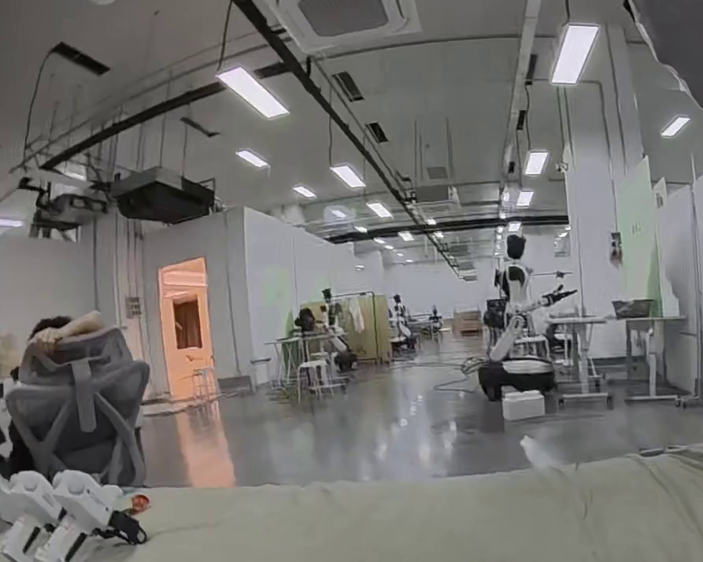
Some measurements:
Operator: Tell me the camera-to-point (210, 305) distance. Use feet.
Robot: 23.8
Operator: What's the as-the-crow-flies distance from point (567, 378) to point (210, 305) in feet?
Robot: 18.1
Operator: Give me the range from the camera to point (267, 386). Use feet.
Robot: 21.7
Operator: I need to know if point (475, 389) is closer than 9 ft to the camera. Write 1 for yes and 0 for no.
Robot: 0
